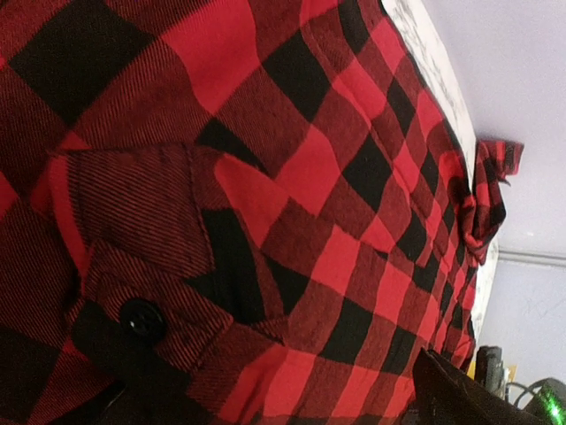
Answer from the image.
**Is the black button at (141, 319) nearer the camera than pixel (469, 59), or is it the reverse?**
black button at (141, 319)

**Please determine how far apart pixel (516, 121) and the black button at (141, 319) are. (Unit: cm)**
54.4

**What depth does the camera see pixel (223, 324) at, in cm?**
7.7

